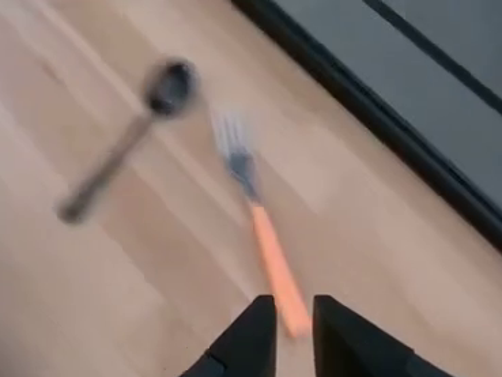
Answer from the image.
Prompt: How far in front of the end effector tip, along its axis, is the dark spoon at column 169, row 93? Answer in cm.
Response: 30.5

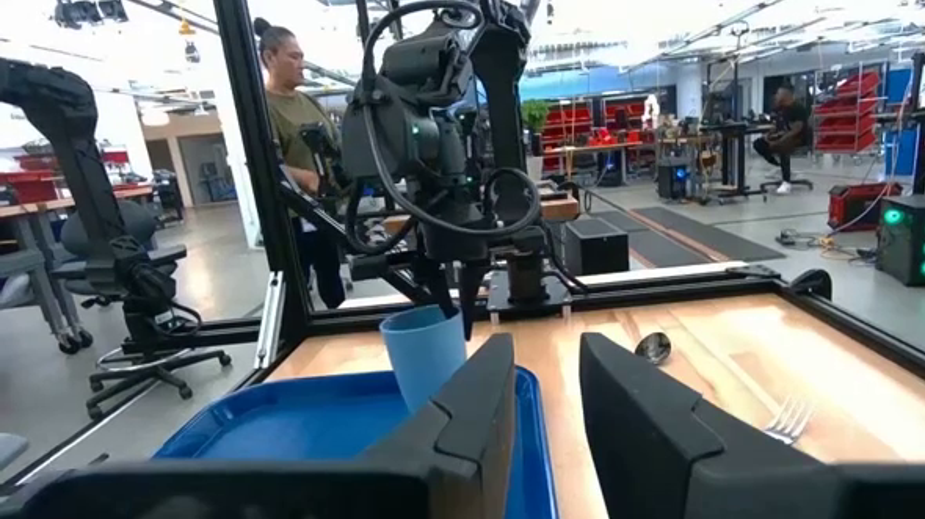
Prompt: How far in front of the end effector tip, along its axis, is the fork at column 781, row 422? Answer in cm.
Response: 26.2

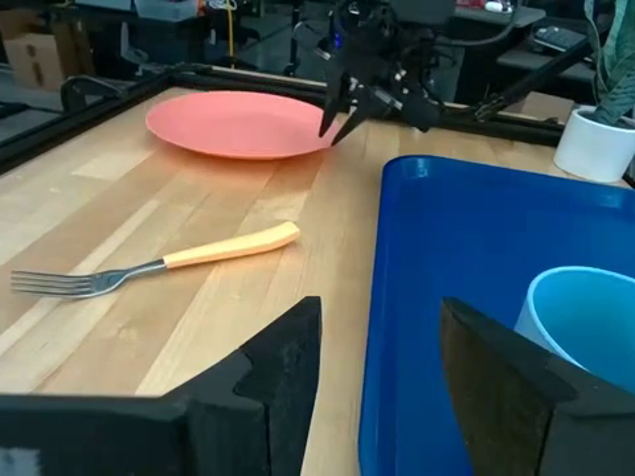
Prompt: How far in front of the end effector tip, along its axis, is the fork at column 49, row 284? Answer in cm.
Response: 16.8

